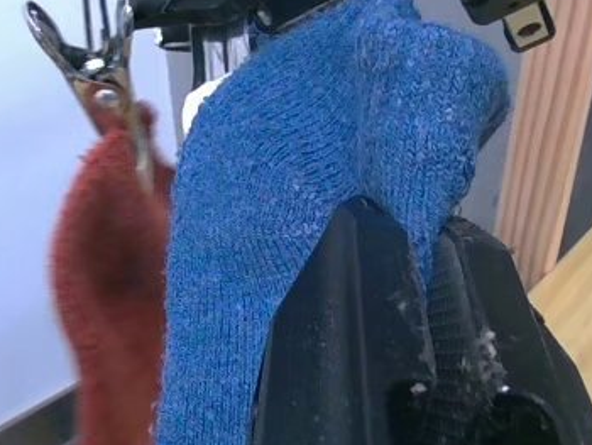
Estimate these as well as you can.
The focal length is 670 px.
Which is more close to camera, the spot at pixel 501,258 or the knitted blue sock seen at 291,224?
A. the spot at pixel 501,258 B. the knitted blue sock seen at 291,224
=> A
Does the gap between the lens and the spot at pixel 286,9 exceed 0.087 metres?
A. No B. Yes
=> B
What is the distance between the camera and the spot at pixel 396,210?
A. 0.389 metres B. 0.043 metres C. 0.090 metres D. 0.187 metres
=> C
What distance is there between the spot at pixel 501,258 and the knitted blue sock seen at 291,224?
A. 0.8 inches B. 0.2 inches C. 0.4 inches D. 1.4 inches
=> D
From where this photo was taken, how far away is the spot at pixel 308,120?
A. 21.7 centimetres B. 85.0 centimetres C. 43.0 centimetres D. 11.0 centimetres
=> D
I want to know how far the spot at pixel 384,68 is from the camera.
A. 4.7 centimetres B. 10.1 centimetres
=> B
